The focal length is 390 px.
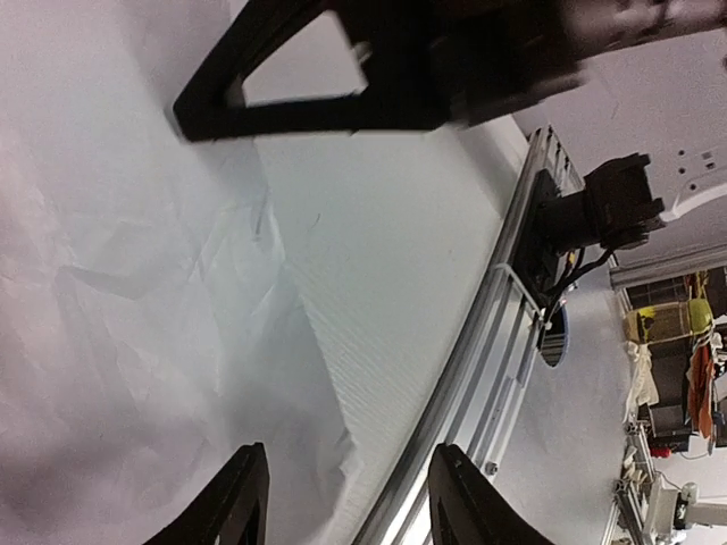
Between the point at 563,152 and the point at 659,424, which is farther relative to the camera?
the point at 659,424

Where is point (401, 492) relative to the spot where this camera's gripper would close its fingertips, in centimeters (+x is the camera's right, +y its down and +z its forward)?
(3.1, 9.8, 13.1)

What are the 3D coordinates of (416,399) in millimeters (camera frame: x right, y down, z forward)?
(44, 94, 261)

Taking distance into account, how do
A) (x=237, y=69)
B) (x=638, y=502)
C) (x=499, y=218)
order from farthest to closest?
(x=638, y=502)
(x=499, y=218)
(x=237, y=69)

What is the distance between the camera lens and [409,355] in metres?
0.265

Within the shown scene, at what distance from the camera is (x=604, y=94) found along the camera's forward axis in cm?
41.7

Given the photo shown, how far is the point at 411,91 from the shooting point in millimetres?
82

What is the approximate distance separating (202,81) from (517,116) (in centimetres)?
52.3

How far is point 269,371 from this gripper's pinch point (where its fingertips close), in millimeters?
115

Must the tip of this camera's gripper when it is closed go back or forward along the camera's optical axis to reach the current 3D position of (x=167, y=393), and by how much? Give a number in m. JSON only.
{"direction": "forward", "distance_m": 0.071}

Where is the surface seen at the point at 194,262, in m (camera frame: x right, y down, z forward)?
(-0.082, -0.001, 0.188)

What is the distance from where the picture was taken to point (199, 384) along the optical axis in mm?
176

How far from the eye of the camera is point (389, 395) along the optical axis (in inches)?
9.72

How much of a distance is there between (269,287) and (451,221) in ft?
0.605

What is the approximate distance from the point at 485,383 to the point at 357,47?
0.917ft

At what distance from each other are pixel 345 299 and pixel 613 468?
1.931 feet

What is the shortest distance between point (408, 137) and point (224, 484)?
0.995ft

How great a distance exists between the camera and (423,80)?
8.0cm

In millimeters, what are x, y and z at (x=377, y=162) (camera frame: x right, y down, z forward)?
(18, -78, 287)

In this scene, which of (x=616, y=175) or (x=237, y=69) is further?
(x=616, y=175)

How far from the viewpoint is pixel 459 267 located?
32.3cm

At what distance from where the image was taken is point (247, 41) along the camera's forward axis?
0.090 meters

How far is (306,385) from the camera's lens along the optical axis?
21.1cm

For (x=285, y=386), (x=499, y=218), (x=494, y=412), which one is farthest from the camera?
(x=499, y=218)

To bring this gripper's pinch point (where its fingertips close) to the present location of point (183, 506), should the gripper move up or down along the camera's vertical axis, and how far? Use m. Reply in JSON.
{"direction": "down", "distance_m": 0.067}
